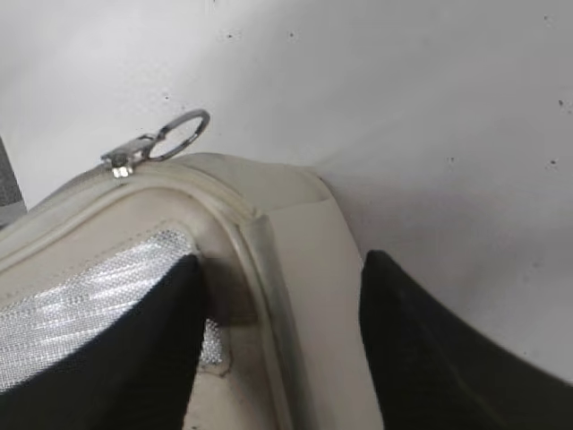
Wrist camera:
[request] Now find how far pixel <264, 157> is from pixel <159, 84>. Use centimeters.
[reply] They're about 8.7 cm apart.
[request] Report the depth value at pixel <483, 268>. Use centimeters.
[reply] 22.3 cm from the camera.
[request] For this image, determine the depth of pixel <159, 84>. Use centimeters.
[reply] It's about 28.4 cm away.
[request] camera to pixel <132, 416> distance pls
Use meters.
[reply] 0.067 m, roughly.
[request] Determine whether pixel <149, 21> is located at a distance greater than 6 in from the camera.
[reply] yes
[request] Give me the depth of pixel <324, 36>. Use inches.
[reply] 9.7 in.
